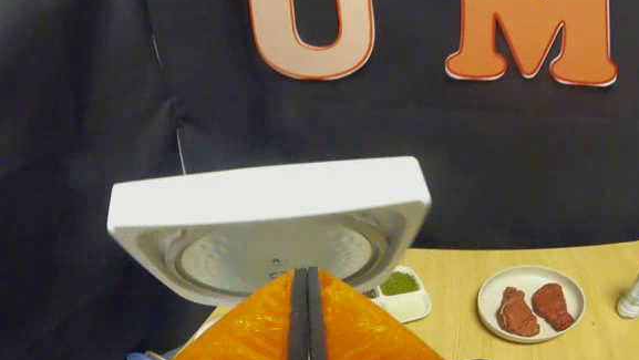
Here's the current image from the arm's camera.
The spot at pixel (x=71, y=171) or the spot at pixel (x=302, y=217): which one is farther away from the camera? The spot at pixel (x=71, y=171) is deeper.
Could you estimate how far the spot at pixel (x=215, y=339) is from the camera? Looks like 0.098 m.
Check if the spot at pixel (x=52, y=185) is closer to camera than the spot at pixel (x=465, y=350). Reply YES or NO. NO
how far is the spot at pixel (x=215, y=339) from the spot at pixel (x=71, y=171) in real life Best guess: 0.734 m.
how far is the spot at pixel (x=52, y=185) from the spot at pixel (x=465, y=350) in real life Approximately 0.835 m.
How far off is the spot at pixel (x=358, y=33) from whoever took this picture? Depth: 0.638 m.
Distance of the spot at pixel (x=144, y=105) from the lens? Roughly 0.814 m from the viewpoint.
